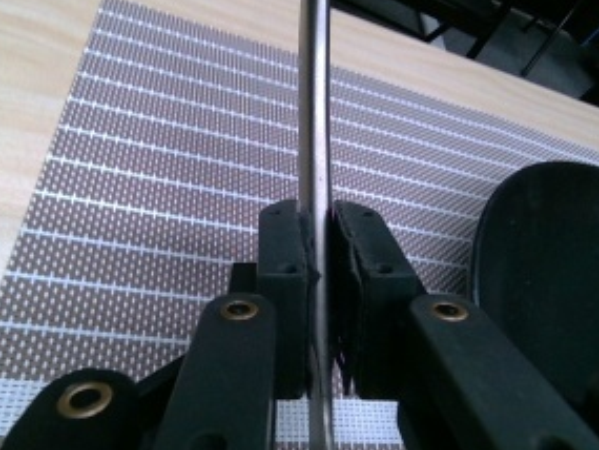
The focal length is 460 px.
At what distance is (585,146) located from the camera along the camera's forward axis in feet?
0.913

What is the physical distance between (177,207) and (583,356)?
0.149 meters

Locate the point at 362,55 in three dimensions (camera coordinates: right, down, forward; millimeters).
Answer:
(32, -87, 233)

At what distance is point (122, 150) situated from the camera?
0.462 ft

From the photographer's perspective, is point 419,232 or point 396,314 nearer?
point 396,314

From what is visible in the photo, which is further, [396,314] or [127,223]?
[127,223]

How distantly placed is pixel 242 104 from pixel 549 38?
2.125m

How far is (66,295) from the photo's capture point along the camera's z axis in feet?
0.362

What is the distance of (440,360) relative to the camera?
0.205 ft

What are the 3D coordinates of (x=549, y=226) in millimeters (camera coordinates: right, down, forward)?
(100, 0, 187)

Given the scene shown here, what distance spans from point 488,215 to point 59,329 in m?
0.132

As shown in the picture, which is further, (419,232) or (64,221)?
(419,232)

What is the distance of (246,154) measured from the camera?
0.162 meters

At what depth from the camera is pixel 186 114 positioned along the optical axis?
160 millimetres

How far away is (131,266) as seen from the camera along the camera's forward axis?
12.1cm

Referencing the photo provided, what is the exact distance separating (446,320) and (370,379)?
0.067 ft

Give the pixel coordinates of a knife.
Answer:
(314,93)

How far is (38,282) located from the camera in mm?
109
